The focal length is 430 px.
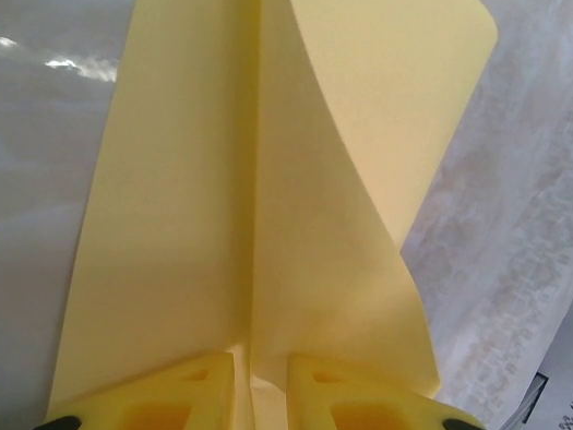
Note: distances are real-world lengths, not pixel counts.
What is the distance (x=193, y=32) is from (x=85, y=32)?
16 mm

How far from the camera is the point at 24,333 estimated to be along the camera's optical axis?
62mm

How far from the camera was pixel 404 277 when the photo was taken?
92 mm

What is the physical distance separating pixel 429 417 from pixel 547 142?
0.588 ft

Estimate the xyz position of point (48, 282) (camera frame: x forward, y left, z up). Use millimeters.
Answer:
(61, 35, -10)

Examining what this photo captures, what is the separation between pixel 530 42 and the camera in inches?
5.80

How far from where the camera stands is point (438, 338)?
7.92 inches

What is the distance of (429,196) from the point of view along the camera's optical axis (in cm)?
13.8

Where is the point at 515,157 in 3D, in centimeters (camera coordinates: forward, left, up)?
(18.0, -9.3, 2.3)

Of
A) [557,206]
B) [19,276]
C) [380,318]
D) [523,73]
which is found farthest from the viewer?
[557,206]

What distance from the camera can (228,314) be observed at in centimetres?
8.8

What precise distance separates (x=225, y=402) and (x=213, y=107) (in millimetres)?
51

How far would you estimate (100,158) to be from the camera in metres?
0.060

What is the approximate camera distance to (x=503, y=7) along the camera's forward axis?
12.5cm

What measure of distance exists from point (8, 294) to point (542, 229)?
0.278 meters

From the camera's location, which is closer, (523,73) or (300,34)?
(300,34)

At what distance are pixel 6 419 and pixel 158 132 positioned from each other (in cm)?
5.2

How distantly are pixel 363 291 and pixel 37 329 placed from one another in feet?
0.199

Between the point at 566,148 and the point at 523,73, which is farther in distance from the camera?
the point at 566,148

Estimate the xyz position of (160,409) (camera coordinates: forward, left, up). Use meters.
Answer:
(0.069, 0.021, -0.032)

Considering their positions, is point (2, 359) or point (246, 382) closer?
point (2, 359)

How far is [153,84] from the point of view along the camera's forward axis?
0.061 m

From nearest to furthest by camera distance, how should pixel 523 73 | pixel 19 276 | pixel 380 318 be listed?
pixel 19 276
pixel 380 318
pixel 523 73
